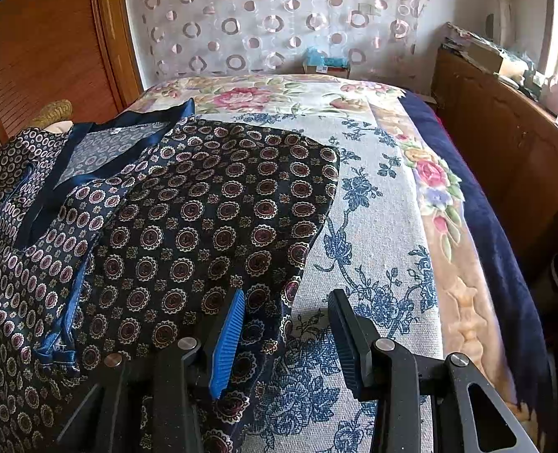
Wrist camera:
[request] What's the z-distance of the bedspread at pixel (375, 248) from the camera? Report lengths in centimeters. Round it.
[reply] Roughly 17 centimeters.
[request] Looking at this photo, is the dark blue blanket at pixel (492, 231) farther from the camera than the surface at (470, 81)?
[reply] No.
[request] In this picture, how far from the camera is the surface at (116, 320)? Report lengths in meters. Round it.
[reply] Roughly 0.13 meters.
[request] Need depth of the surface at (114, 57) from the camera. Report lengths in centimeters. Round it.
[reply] Roughly 93 centimeters.
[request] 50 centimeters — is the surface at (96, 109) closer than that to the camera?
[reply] No.
